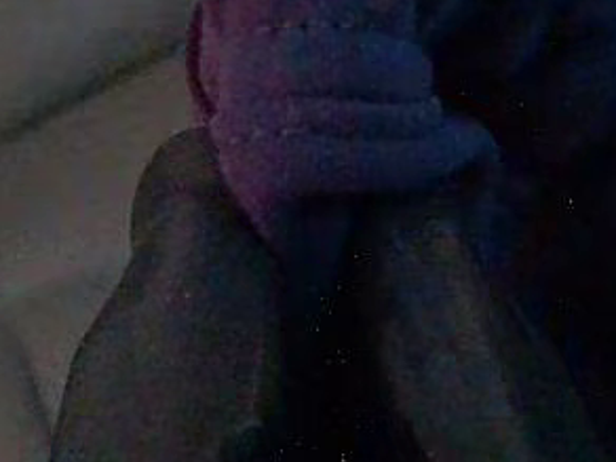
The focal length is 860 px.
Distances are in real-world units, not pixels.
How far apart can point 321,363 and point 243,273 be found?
1.2cm

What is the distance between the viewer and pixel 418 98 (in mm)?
74

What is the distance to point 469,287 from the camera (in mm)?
67

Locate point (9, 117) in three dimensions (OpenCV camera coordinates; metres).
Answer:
(-0.304, -0.116, 0.842)

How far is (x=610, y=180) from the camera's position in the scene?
105mm

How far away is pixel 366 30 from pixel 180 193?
0.84 inches

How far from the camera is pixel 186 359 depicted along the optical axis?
0.198ft

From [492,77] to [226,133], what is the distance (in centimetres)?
4.1

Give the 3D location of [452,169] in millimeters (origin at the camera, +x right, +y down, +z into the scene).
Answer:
(13, -6, 77)

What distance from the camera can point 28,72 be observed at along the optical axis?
83.9cm

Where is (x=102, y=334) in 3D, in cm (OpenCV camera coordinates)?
(-1.5, 0.8, 6.4)

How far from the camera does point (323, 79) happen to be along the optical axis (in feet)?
0.23

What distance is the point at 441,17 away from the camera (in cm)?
8.4

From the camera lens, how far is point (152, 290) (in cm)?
6.5

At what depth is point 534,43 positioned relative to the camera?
97 millimetres
